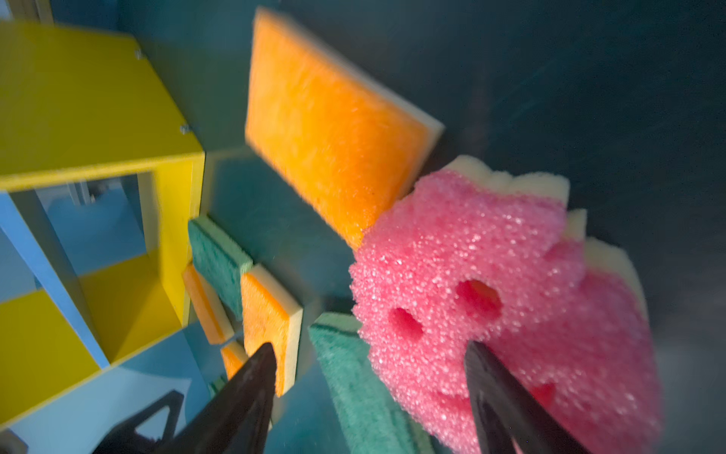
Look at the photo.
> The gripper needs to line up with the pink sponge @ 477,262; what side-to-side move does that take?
4 cm to the right.
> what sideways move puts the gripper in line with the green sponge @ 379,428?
1 cm to the right.
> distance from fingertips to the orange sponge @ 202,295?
37 cm.
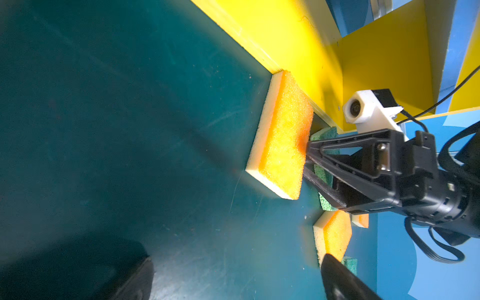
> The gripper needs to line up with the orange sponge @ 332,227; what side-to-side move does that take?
14 cm to the right.
